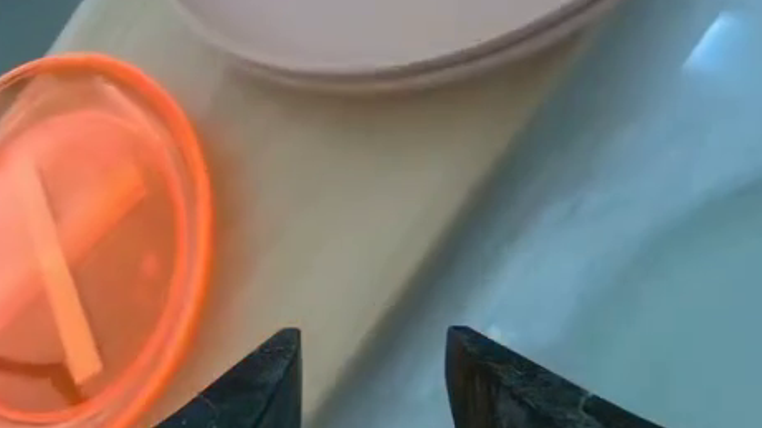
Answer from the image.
(1) If you had to point to where the grey-green plate at [736, 276] is, would you point left or right of centre?
(1) right (2) left
Solution: 1
(2) For the grey-green plate at [736, 276] to come late in a sideways sweep across the picture, which side should the sweep start on, left or right?
(1) right (2) left
Solution: 2
